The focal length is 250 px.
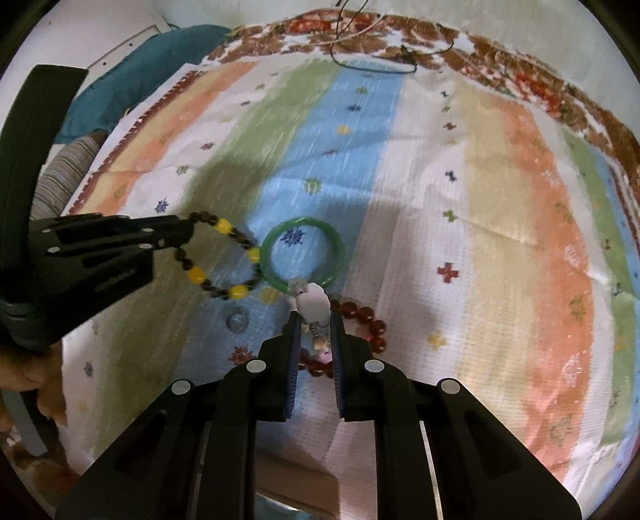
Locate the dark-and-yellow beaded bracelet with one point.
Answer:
[224, 260]

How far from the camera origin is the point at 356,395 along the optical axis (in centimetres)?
7.0

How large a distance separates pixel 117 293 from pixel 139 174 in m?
0.345

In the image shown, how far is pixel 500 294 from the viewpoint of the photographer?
0.578ft

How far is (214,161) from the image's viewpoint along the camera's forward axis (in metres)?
0.288

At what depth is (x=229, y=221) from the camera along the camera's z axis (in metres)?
0.242

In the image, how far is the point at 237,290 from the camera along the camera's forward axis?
20.2 centimetres

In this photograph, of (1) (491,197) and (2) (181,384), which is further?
(1) (491,197)

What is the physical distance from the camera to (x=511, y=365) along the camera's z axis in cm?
15.0

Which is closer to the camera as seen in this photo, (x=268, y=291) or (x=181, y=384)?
(x=181, y=384)

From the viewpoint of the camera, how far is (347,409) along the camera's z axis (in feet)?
0.216

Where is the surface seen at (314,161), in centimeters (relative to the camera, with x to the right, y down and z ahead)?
(-0.6, -11.2, 26.2)

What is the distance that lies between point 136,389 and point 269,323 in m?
0.157

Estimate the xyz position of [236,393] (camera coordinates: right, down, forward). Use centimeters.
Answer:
(-2.5, 4.0, 6.4)

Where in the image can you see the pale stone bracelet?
(314,304)

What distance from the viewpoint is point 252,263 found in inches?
8.62

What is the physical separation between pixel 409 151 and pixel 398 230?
0.113 meters

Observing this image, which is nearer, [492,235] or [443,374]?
[443,374]

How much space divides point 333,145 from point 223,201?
146 mm
